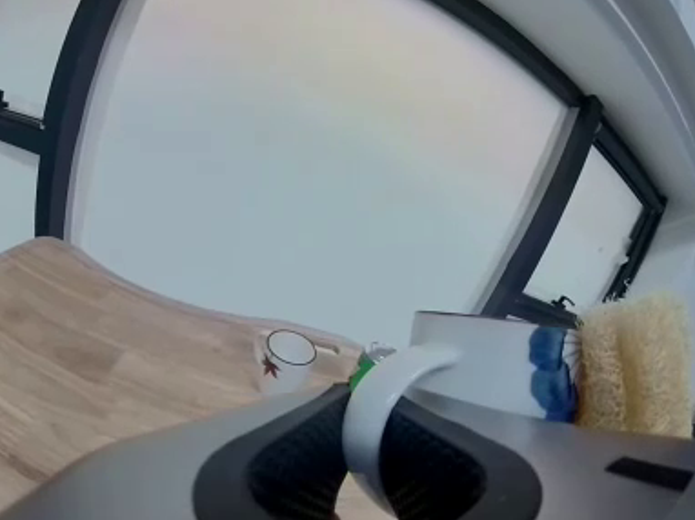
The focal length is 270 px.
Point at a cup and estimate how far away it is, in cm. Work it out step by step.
Pixel: (286, 355)
Opposite edges: (258, 364), (316, 357)
Size in pixels = sqrt((316 - 258)^2 + (364 - 357)^2) = 58 px
Physical size ≈ 8.6 cm
Distance = focal length * physical size / size in pixels = 270 * 8.6 / 58 = 40.0 cm
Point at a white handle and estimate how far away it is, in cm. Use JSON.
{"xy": [379, 391], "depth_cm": 9.2}
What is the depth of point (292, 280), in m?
0.88
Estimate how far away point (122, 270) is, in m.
0.78
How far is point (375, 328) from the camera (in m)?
1.00
